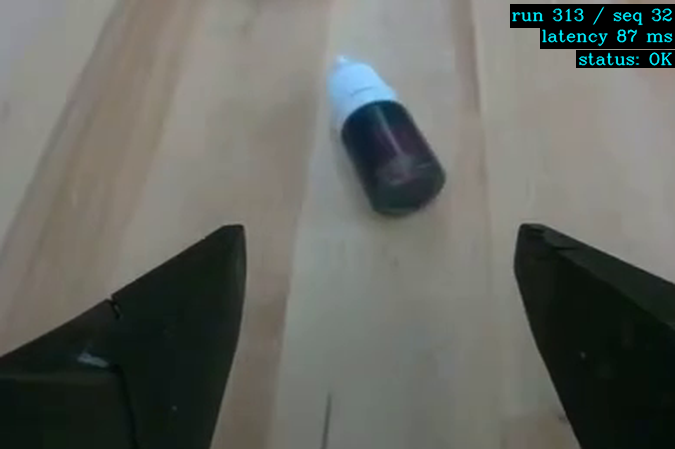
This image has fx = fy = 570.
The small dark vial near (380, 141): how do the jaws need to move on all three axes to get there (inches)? Left by 0 inches, then up by 1 inch, then forward by 1 inch
